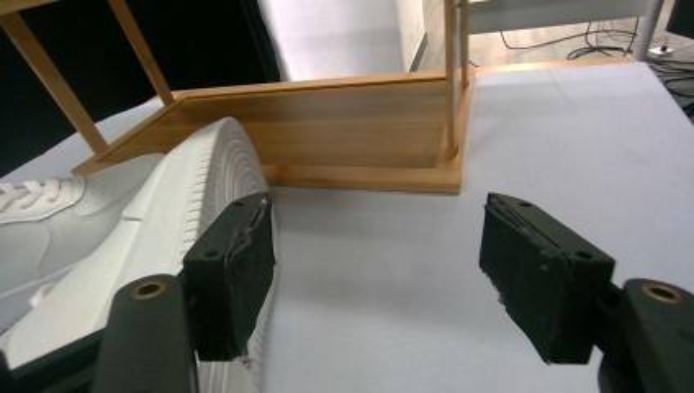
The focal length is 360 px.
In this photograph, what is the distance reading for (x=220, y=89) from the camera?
573mm

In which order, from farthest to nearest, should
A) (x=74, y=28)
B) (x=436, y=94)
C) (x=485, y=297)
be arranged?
1. (x=74, y=28)
2. (x=436, y=94)
3. (x=485, y=297)

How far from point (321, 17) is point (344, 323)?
1.84 meters

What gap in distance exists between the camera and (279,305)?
23.3 cm

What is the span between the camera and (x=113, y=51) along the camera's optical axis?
1.31 m

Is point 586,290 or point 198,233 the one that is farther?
point 198,233

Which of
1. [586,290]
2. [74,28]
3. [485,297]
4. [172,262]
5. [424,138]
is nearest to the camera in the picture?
[586,290]

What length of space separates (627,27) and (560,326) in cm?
266.6

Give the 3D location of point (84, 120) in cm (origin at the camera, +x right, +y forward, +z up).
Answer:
(-33.2, 44.8, 9.6)

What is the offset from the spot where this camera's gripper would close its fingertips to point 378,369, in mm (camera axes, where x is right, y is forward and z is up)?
(9, 77, -86)

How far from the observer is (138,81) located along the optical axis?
1393 millimetres

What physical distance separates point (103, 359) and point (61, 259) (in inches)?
10.75

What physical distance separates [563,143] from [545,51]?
2.07 m

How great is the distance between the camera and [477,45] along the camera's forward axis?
7.271 ft

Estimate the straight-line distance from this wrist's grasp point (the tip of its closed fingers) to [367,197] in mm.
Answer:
186

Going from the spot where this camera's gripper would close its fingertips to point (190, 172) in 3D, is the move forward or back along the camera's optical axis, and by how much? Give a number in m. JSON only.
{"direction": "forward", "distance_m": 0.066}

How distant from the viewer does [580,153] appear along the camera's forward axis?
287mm

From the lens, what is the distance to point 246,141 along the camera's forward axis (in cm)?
24.5

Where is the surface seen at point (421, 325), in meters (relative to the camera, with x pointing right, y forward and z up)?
(0.043, 0.203, -0.074)

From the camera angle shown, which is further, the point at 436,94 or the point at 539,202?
the point at 436,94

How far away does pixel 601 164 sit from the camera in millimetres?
273

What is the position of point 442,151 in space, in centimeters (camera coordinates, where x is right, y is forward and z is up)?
(8.5, 31.3, 3.9)

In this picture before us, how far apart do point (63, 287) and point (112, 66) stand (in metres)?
1.46

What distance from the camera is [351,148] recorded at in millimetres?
359

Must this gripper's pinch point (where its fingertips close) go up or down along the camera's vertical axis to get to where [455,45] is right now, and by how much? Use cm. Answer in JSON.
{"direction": "up", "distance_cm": 11.3}

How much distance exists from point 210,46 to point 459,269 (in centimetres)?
172.2

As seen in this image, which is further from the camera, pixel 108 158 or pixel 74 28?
pixel 74 28
